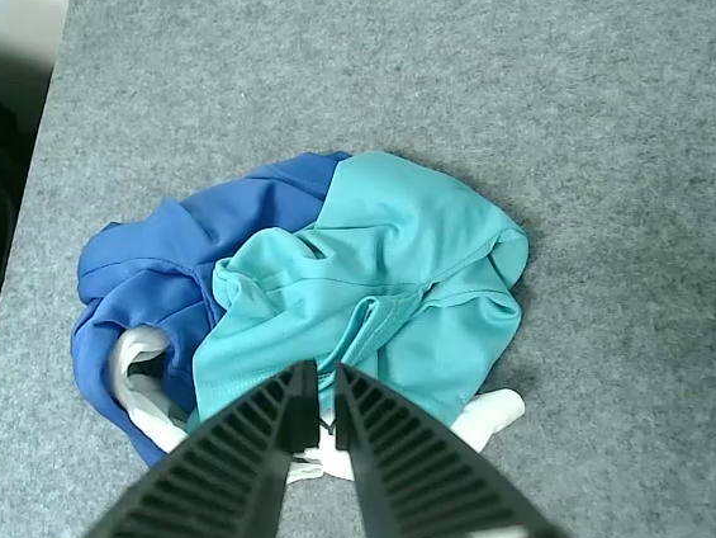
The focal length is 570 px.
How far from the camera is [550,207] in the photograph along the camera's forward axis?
33.8 centimetres

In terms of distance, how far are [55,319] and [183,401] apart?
0.19m

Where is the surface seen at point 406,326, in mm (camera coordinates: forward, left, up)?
(307, -26, -31)

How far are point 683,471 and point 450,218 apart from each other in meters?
0.17

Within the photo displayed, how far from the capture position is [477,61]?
1.248 ft

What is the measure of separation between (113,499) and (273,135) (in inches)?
10.73

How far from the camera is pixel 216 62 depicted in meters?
0.45

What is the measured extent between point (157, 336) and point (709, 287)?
0.929ft

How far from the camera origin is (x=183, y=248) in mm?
314

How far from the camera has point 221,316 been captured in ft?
0.99

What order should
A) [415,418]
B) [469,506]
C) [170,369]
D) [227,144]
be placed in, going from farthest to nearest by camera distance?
[227,144]
[170,369]
[415,418]
[469,506]

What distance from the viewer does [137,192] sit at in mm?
442

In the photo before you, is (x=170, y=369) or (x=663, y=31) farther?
(x=663, y=31)

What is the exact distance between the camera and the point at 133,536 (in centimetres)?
8.0

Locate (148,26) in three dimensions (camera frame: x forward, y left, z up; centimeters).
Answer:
(48.7, 17.7, 20.5)

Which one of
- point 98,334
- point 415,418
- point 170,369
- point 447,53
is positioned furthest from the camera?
point 447,53

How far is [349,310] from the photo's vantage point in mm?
287

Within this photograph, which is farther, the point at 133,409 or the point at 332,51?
the point at 332,51

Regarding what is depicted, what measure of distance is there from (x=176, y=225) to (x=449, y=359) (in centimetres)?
16.9

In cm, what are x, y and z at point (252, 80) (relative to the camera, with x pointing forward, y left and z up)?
(43.7, 8.0, 14.3)

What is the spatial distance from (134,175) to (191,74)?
9.3 cm

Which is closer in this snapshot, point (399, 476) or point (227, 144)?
point (399, 476)

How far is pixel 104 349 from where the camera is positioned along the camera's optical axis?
0.860ft
